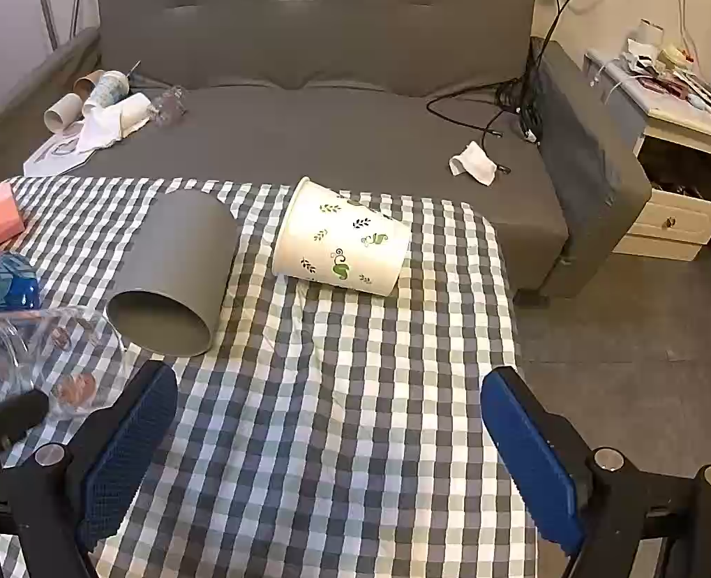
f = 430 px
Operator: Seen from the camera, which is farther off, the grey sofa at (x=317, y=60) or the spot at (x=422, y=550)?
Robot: the grey sofa at (x=317, y=60)
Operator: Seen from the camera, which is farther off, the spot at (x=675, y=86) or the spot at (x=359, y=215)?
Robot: the spot at (x=675, y=86)
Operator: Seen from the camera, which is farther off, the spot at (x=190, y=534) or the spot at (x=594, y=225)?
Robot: the spot at (x=594, y=225)
